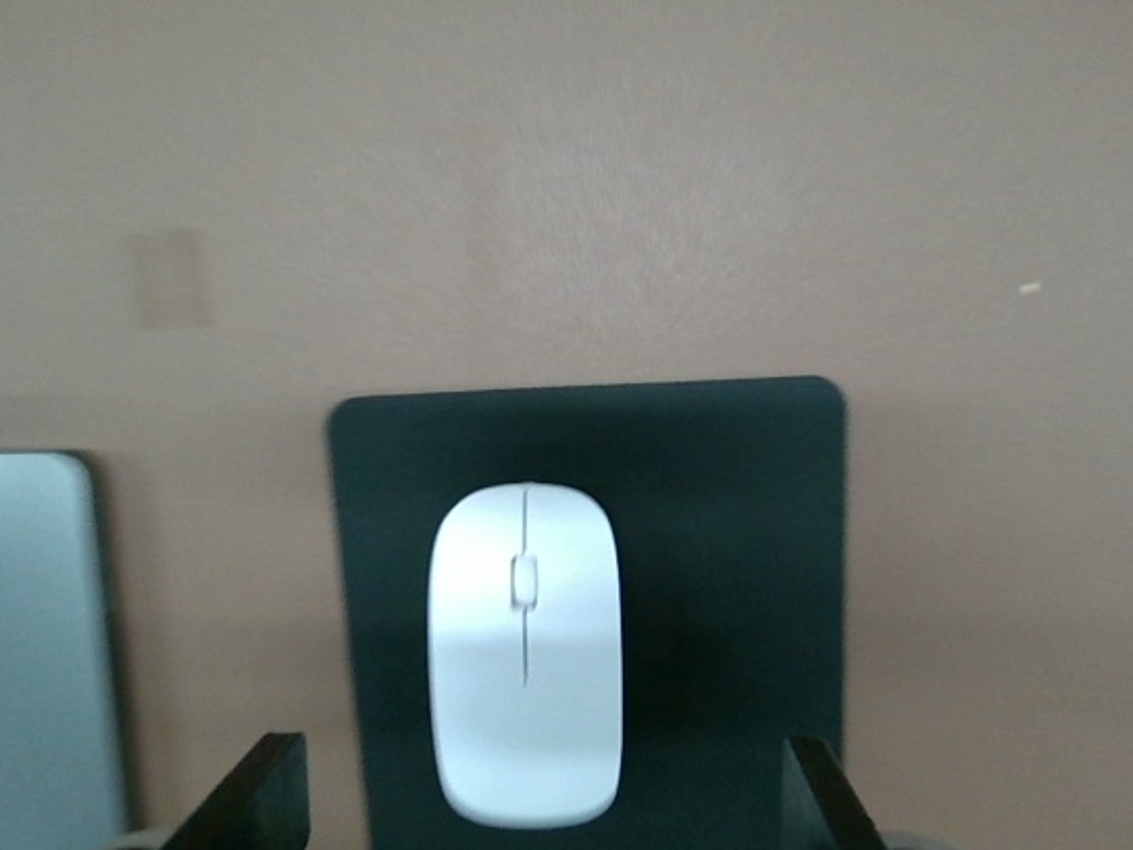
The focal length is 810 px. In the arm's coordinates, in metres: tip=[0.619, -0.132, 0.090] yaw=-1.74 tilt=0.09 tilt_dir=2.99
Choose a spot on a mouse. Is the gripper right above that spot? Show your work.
Mouse: at (523, 561)
Spot straight below the gripper: (563, 609)
Error right in the image ≈ -0.012 m
Error up in the image ≈ 0.014 m
Image right, in the arm's axes = (cos(yaw), sin(yaw)) = (cos(-1.74), sin(-1.74)) = (-0.168, -0.986)
Image up, in the arm's axes = (-sin(yaw), cos(yaw)) = (0.986, -0.168)
Move = error right × image right + error up × image up = -0.012 × (-0.168, -0.986) + 0.014 × (0.986, -0.168) = (0.016, 0.009) m
New position = tip + move = (0.619, -0.132) + (0.016, 0.009) = (0.635, -0.123) m
Length of the move = √(0.016² + 0.009²) = 0.018 m
Lined up (within 0.02 m)? 0.018 < 0.02, so yes
